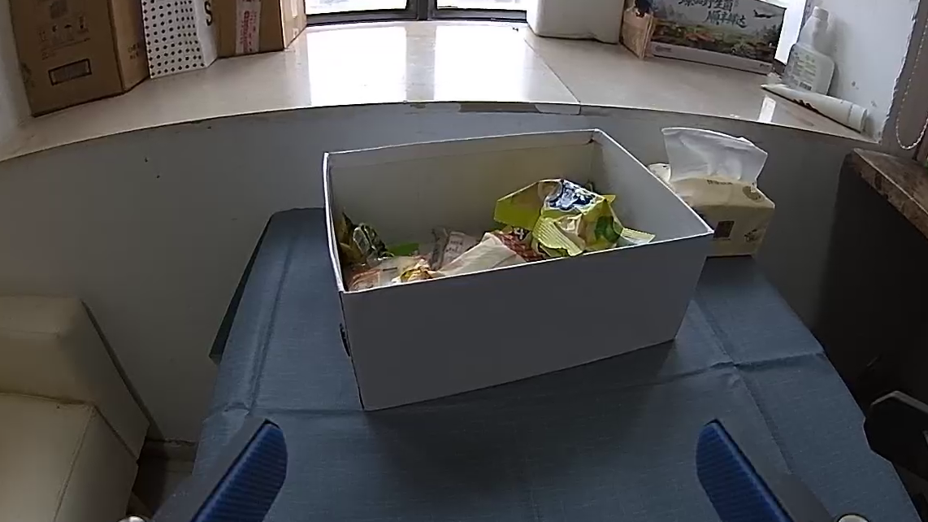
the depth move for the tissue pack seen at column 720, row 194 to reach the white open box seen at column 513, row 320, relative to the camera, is closer
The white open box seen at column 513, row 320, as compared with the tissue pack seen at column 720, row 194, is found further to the left in the image.
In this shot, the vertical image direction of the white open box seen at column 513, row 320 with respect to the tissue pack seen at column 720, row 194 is down.
